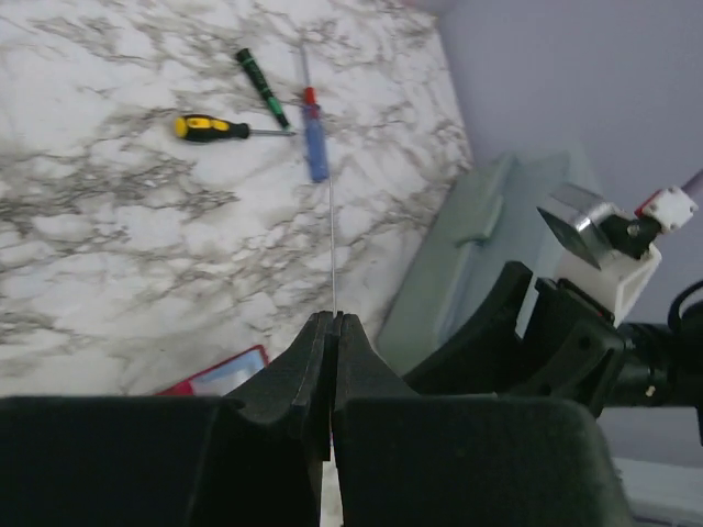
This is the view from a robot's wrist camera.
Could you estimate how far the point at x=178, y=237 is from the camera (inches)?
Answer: 16.0
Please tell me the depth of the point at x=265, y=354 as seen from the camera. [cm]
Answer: 44.6
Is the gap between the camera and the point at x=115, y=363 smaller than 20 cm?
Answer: No.
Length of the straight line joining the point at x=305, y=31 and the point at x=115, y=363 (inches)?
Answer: 18.9
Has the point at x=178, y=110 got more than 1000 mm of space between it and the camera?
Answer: No.
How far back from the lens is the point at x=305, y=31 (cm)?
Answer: 58.1
